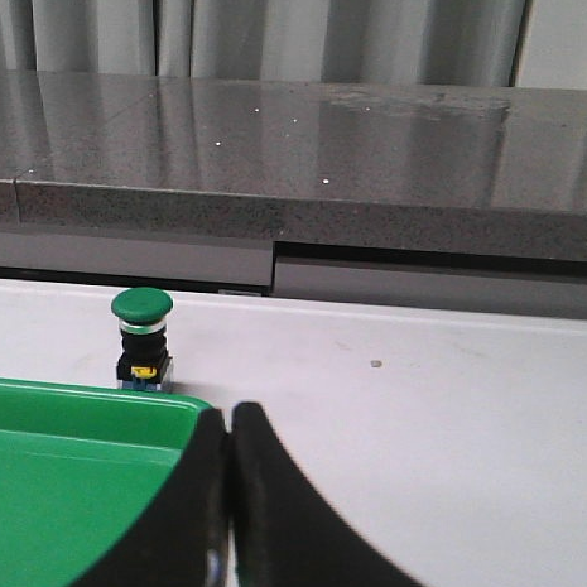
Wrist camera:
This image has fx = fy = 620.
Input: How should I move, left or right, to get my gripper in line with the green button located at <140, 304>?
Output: left
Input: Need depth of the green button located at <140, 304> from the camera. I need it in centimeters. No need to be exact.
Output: 39 cm
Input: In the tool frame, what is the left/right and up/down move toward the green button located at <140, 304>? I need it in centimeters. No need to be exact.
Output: left by 6 cm / down by 8 cm
